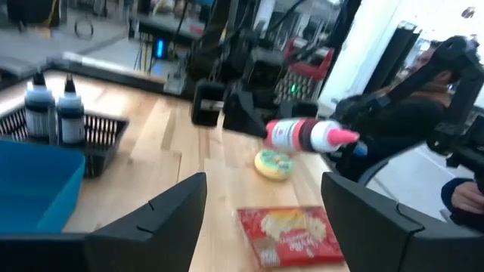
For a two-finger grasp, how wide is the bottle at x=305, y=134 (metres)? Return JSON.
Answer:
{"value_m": 0.032}
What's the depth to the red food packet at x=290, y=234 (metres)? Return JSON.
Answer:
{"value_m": 0.351}
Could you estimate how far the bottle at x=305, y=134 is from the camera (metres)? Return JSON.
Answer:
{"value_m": 0.228}
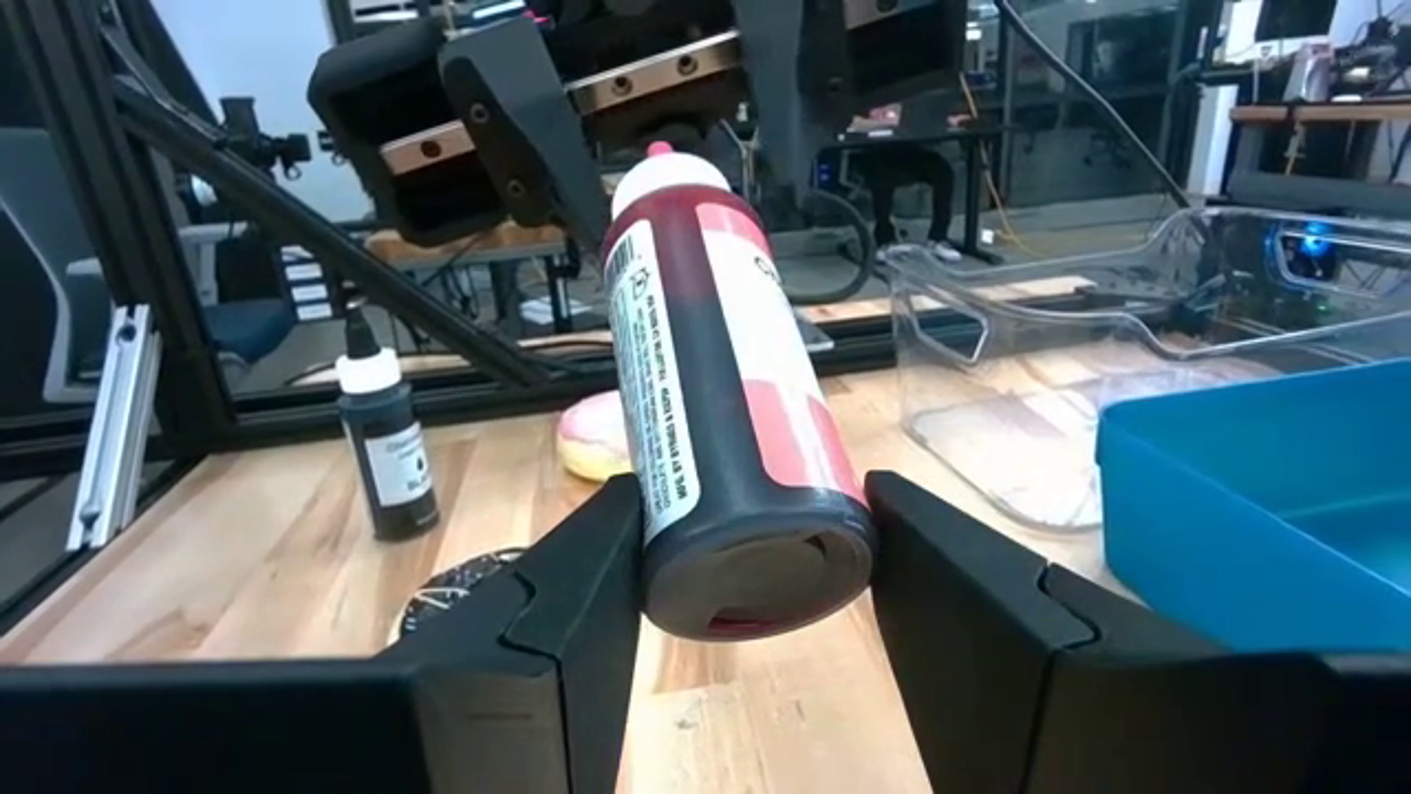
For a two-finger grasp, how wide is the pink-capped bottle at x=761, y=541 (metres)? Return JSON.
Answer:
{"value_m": 0.029}
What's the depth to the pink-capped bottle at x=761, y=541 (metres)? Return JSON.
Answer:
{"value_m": 0.087}
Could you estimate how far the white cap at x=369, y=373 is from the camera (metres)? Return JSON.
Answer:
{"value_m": 0.338}
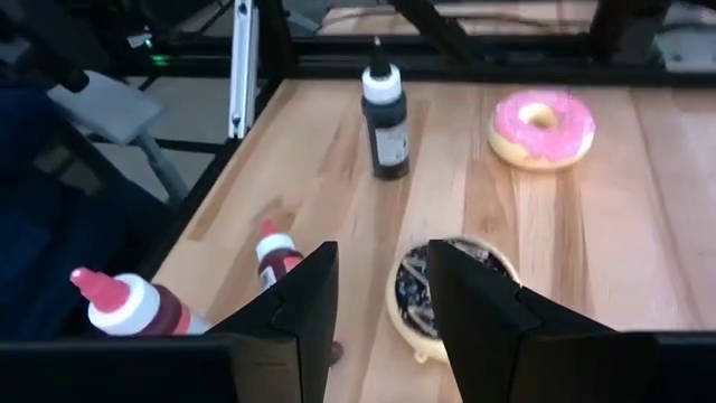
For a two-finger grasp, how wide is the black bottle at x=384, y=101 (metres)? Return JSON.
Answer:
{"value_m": 0.031}
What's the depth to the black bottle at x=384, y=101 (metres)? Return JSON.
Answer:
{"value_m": 0.258}
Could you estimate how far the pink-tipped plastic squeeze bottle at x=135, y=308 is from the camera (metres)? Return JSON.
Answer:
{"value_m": 0.170}
